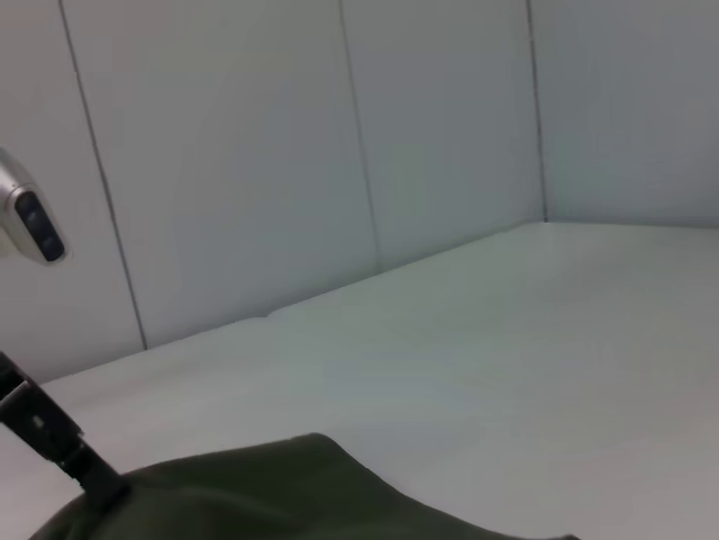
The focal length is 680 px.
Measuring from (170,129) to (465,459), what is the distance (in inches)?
22.85

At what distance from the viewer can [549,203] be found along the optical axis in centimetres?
128.2

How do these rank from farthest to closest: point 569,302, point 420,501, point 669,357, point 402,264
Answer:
point 402,264
point 569,302
point 669,357
point 420,501

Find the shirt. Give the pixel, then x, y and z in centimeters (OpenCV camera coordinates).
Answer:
[282, 495], at (-5.8, 15.4, 47.5)

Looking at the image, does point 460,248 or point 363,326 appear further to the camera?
point 460,248

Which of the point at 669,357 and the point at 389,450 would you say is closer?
the point at 389,450

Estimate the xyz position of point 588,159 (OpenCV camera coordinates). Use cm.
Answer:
(38.4, -19.7, 118.4)

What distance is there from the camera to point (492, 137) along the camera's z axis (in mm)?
1197

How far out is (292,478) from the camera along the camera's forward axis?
1.628 ft

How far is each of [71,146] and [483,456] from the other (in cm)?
59.4

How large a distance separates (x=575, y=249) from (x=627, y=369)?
1.549 feet

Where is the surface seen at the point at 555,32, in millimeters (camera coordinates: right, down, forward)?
(321, -409, 1165)

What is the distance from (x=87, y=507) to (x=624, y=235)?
0.882m

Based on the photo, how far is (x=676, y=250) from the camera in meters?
0.960

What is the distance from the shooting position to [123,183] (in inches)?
32.90

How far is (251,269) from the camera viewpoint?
95.0 centimetres

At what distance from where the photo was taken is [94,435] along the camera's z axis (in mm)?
627

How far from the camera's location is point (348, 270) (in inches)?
41.21
